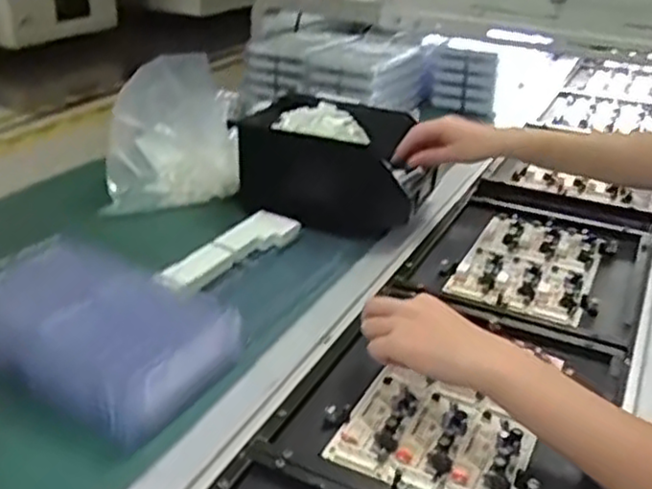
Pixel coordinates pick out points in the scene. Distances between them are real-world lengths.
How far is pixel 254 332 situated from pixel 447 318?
19.3 centimetres

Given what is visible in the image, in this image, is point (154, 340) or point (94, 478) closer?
point (94, 478)

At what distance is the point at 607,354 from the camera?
2.083 feet

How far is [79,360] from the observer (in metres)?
0.52

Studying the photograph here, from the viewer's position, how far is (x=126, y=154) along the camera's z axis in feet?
2.81

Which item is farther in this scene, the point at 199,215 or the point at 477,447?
the point at 199,215

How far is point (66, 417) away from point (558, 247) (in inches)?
21.81

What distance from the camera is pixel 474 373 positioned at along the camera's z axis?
51.4cm

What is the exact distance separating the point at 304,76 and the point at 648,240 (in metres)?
0.60

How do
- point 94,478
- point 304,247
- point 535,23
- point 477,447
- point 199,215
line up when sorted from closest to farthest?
point 94,478 < point 477,447 < point 304,247 < point 199,215 < point 535,23

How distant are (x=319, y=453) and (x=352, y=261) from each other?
284 millimetres

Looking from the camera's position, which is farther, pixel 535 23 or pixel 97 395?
pixel 535 23

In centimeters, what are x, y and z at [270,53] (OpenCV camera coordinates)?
(-9.4, -32.6, 120.6)

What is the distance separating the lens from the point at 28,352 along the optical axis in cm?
54.2

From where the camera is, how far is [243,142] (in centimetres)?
83.7

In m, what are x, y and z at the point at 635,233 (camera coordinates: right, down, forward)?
(0.376, -0.013, 0.867)

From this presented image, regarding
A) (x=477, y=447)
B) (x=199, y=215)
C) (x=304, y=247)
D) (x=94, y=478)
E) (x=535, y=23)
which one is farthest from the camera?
(x=535, y=23)

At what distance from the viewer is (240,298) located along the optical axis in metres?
0.69

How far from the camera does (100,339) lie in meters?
0.54

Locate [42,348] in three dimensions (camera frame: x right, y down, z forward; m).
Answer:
(-0.215, 0.079, 0.536)

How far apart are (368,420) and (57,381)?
9.55 inches

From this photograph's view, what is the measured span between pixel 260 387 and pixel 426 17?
0.85 m

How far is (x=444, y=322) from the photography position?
54.4 cm
